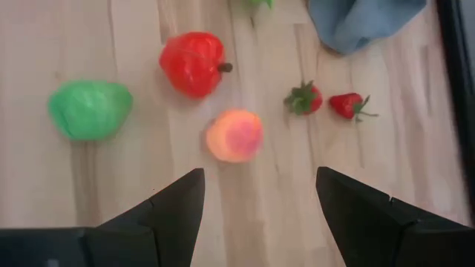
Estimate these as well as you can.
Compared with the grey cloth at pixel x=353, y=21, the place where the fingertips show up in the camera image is lower.
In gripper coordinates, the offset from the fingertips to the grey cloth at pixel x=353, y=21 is 12.2 centimetres to the right, 8.1 centimetres up and 20.8 centimetres forward.
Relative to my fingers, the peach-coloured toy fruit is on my left.
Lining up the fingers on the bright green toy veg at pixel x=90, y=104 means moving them 12.6 centimetres to the left and 1.3 centimetres up.
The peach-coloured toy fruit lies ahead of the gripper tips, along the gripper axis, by 10.9 centimetres.
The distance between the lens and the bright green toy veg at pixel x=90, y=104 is 18.7 centimetres.
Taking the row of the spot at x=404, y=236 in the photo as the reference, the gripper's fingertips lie above it.
